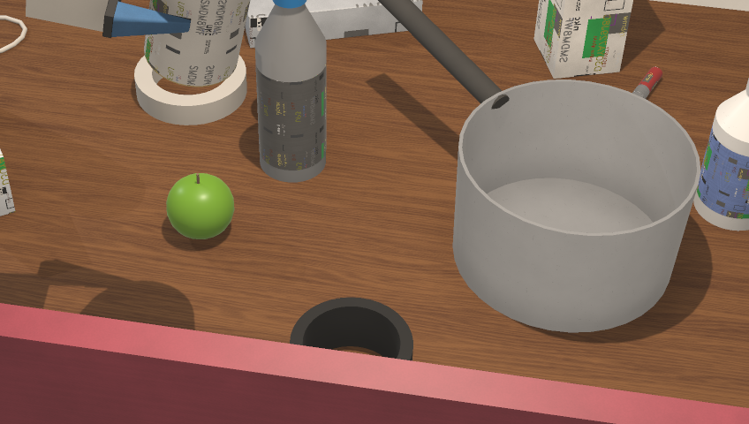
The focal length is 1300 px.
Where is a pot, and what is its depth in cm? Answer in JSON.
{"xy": [564, 184], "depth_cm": 122.1}
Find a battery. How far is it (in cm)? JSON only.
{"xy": [648, 82], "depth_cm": 132.4}
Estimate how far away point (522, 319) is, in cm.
109.3
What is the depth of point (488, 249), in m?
1.069
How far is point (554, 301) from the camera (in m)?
1.066
